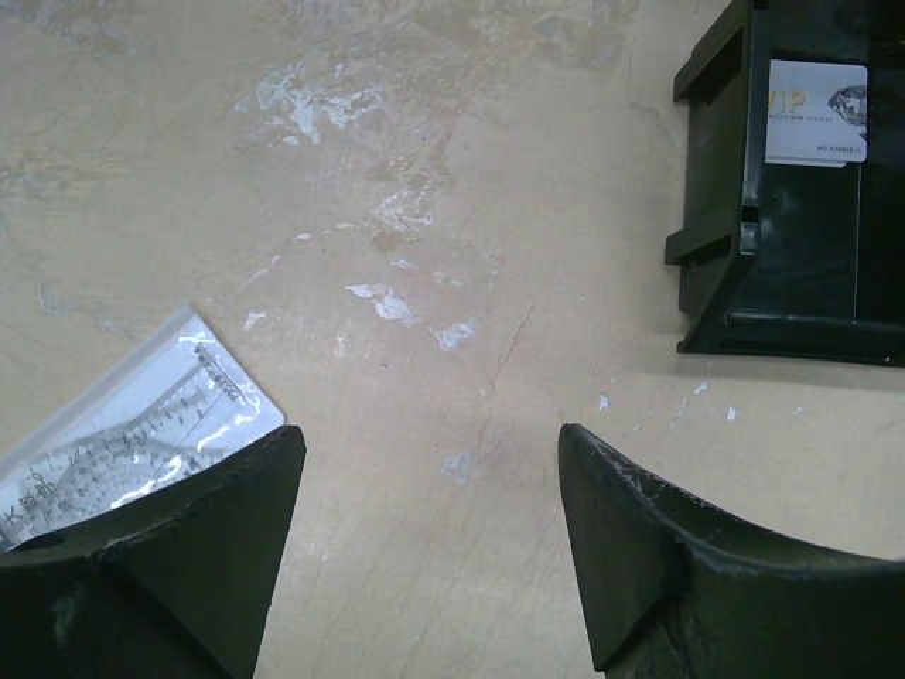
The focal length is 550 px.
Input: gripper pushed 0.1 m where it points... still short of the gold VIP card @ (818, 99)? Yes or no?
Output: yes
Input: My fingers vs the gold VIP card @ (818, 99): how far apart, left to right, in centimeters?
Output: Best guess: 20.7 cm right.
